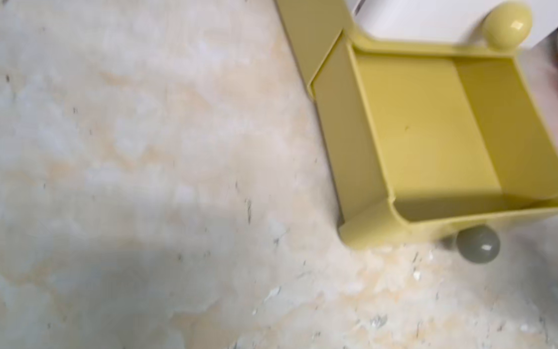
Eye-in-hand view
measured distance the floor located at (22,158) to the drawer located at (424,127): 32.5 cm.
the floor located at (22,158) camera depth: 19.4 cm.
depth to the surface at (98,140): 21.4 cm.
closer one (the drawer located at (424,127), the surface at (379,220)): The surface at (379,220).
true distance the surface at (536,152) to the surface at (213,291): 30.2 cm.
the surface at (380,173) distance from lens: 20.7 cm.
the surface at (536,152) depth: 30.3 cm.
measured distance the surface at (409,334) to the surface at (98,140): 24.5 cm.
